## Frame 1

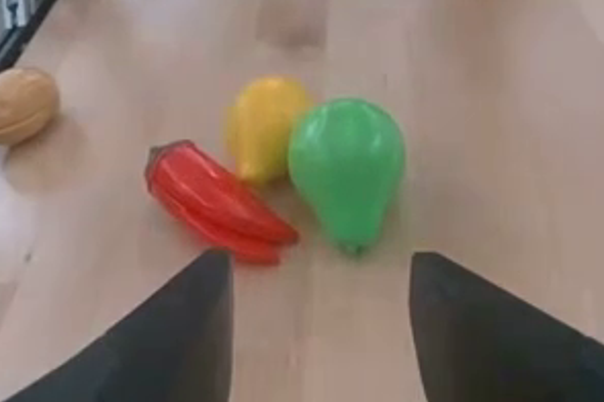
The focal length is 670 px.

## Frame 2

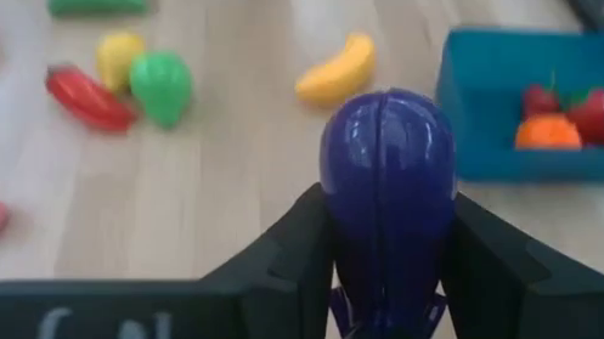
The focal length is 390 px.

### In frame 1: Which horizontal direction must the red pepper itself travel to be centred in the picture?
right

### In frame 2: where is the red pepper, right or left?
left

